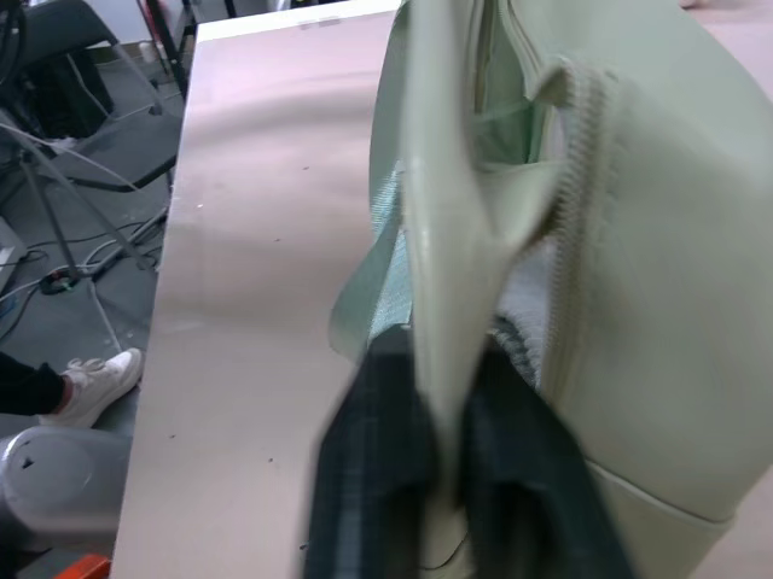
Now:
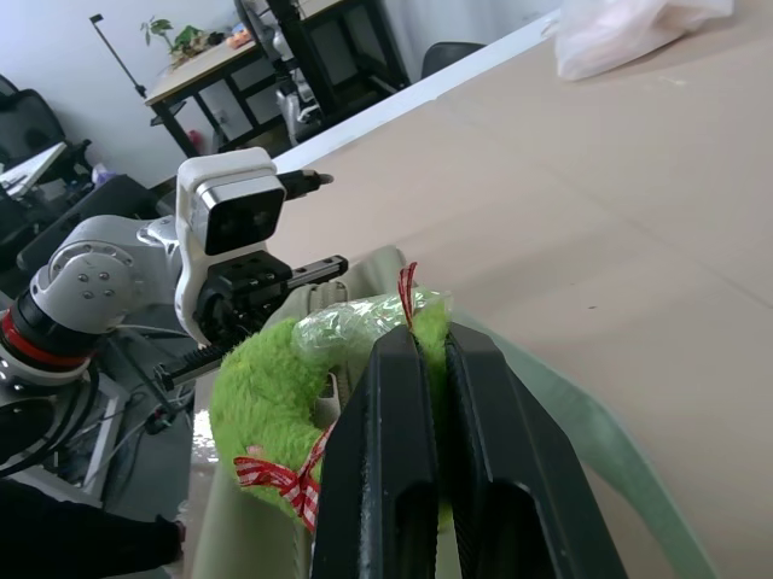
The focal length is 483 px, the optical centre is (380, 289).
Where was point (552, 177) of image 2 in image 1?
hidden
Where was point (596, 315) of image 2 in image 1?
hidden
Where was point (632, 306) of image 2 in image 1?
hidden
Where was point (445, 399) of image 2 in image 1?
on the gripper
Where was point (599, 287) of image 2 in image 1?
hidden
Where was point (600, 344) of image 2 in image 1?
hidden
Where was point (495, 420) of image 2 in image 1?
on the gripper
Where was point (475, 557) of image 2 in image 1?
on the gripper
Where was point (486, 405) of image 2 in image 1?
on the gripper
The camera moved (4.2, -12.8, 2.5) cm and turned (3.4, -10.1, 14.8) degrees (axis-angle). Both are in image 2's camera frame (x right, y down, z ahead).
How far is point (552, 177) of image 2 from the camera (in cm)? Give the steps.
Same point in image 1: hidden, so can't triangulate
Estimated depth ≈ 44.2 cm
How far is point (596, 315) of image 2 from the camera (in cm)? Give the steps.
Same point in image 1: hidden, so can't triangulate
Estimated depth ≈ 30.5 cm
